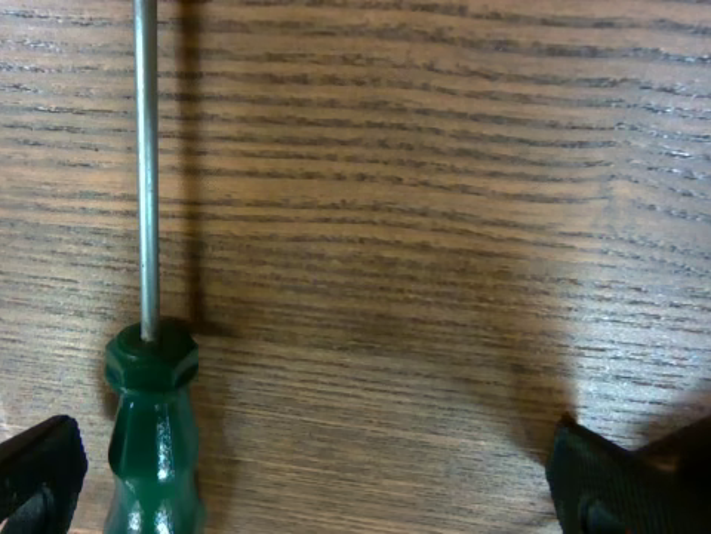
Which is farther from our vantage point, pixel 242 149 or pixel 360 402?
pixel 360 402

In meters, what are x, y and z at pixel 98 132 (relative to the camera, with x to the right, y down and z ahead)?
(-0.041, -0.022, 0.073)

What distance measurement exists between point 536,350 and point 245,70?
7.0 cm

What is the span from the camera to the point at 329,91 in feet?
0.23

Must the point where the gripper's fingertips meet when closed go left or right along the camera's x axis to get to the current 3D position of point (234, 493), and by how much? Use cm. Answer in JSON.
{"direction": "left", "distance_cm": 1.9}

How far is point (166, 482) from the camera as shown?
3.40 inches

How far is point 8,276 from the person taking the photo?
0.277 ft

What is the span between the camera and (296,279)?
8.5cm

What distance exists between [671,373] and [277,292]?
0.07 metres

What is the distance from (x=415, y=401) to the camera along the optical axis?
9.7 cm

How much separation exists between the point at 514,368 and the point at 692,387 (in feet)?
0.11

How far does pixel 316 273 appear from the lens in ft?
0.28

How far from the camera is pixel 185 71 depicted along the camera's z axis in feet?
0.23

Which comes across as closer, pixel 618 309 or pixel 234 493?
pixel 618 309

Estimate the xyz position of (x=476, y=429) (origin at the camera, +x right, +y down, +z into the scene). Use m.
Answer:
(0.024, 0.033, 0.100)

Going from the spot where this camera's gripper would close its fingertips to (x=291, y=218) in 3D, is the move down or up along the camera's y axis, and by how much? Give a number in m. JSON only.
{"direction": "up", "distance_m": 0.043}

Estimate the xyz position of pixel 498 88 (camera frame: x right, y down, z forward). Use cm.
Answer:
(2.1, -2.6, 7.2)

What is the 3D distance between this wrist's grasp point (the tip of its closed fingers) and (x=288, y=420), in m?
0.008

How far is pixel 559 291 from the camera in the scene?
8.6cm

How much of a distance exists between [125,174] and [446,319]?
0.06m

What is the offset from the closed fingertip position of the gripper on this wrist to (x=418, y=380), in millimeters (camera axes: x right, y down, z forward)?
(21, -13, 0)

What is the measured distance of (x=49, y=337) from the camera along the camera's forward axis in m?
0.09

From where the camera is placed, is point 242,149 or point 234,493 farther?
point 234,493

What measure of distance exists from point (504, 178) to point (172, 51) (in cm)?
5.4

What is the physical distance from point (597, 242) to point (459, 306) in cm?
2.4
